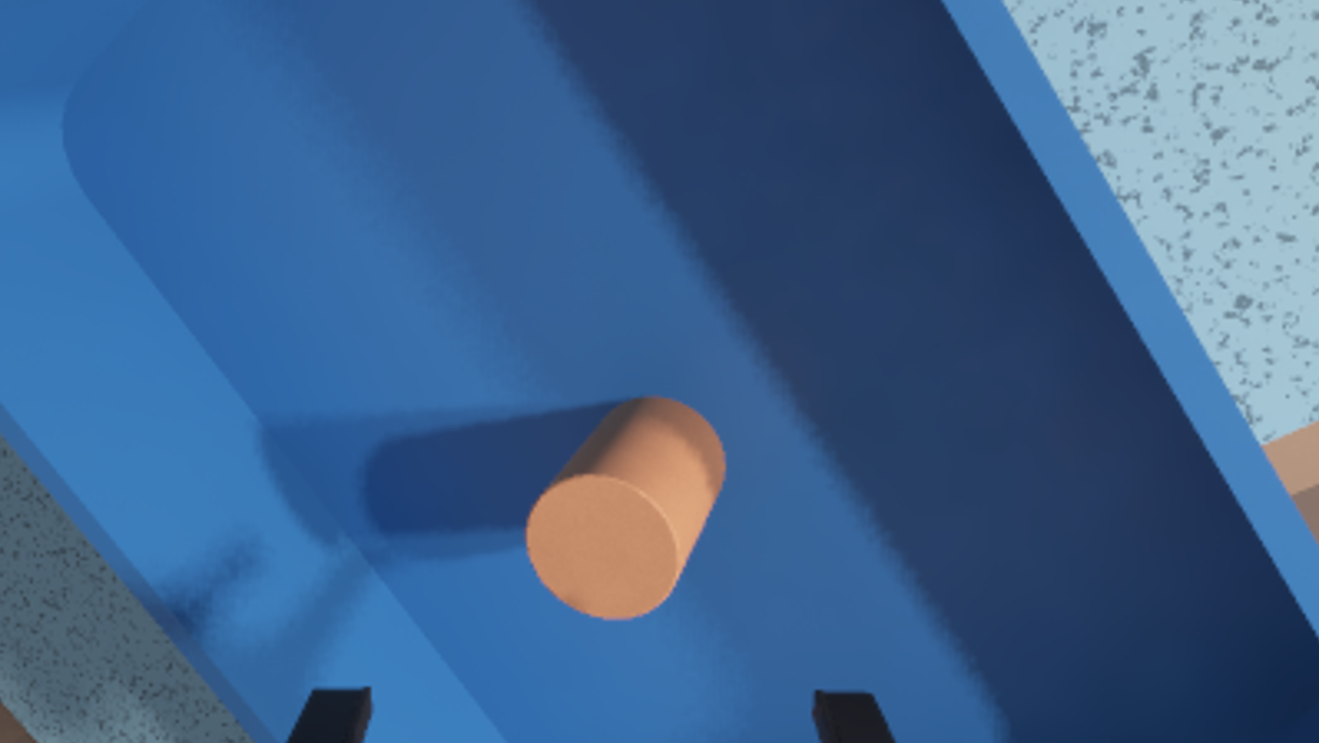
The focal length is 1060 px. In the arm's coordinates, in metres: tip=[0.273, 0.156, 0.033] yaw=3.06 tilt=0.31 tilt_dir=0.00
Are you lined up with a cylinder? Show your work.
Cylinder: at (628, 509)
Where the gripper would land: (724, 445)
Error right in the picture ≈ -0.010 m
Error up in the picture ≈ 0.004 m
Picture right, in the arm's axes = (cos(yaw), sin(yaw)) = (cos(3.06), sin(3.06)) = (-0.997, 0.082)
Picture up, in the arm's axes = (-sin(yaw), cos(yaw)) = (-0.082, -0.997)
Move = error right * picture right + error up * picture up = -0.010 * (-0.997, 0.082) + 0.004 * (-0.082, -0.997) = (0.010, -0.005) m
Goal = tip + move = (0.273, 0.156) + (0.010, -0.005) = (0.283, 0.151) m
Distance to move = sqrt(0.010^2 + (-0.005)^2) = 0.011 m
Lined up (within 0.02 m)? 0.011 < 0.02, so yes
